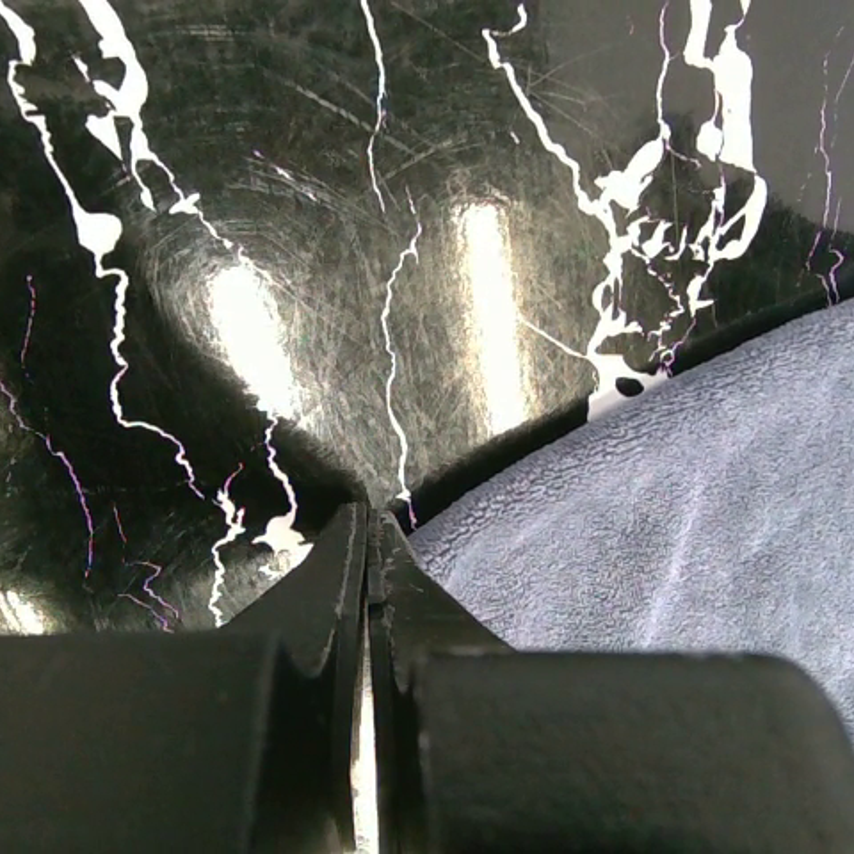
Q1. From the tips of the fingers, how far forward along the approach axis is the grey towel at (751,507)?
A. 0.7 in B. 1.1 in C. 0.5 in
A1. B

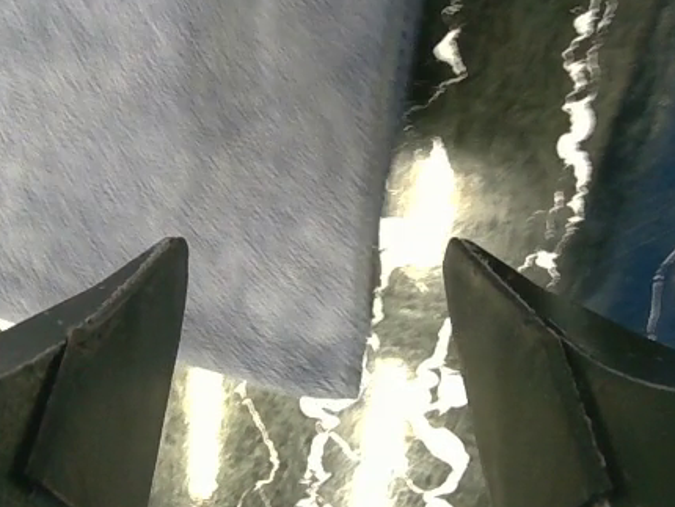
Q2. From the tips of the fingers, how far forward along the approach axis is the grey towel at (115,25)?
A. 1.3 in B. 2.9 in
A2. B

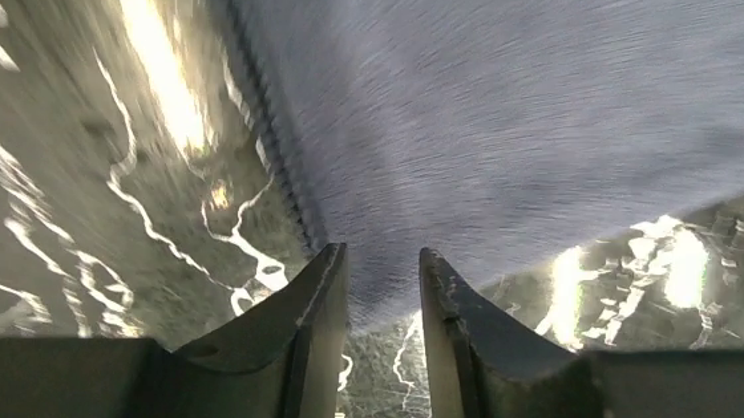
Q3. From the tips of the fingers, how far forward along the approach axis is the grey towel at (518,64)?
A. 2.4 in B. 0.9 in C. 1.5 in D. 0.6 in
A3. A

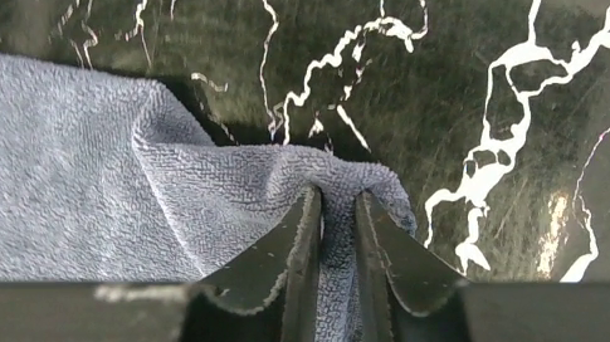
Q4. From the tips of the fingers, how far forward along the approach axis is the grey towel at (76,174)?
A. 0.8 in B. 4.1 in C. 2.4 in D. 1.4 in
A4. A

